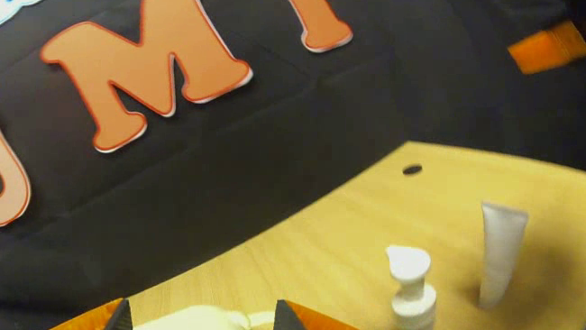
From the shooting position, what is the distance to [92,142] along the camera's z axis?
19.34 inches

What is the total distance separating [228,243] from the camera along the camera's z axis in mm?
692

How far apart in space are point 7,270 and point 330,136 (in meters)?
0.977

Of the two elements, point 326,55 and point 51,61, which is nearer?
point 51,61

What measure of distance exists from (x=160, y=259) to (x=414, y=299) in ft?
2.017

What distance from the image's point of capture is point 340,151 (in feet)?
2.502

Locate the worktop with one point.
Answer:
(346, 245)

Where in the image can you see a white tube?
[499,251]

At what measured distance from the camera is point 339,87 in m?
0.729

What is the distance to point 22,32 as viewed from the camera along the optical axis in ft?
1.158

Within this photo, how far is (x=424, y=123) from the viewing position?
2.850 feet

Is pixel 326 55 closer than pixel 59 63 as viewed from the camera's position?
No

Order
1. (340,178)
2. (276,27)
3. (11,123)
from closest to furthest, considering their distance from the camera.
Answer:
(11,123)
(276,27)
(340,178)

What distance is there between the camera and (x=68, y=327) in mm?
72

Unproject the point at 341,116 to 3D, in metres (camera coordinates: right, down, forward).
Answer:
(0.131, -0.141, 0.744)

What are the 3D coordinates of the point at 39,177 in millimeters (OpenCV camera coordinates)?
(-548, 19, 452)

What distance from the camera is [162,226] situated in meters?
0.619

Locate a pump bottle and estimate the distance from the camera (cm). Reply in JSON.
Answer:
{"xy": [411, 297], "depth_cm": 25.3}

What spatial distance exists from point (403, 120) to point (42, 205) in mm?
1007

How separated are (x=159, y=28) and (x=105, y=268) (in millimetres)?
682
